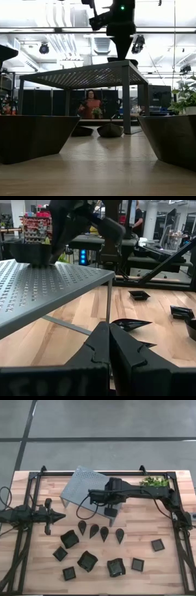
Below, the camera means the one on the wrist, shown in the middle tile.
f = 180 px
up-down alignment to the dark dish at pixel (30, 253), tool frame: up by 2.5 centimeters
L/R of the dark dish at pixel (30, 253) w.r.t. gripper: left
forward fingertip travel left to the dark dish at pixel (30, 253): 24.3 centimeters
